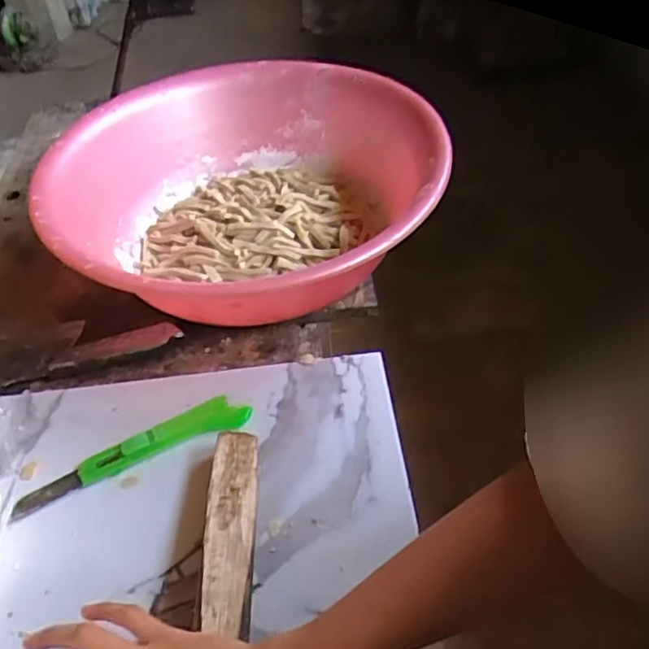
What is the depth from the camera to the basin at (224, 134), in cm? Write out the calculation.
Opposite edges: (28, 190), (446, 190)
Actual size across the view ≈ 45.2 cm
Size in the image = 446 - 28 = 418 px
Focal length ≈ 620 px
Distance from the camera = focal length · actual size / size in the image = 620 · 45.2 / 418 = 67.0 cm
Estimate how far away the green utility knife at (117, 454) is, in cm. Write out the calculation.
Opposite edges: (13, 506), (252, 407)
Actual size across the view ≈ 21.1 cm
Size in the image = √((252 - 13)² + (506 - 407)²) = 259 px
Distance from the camera = focal length · actual size / size in the image = 620 · 21.1 / 259 = 50.5 cm
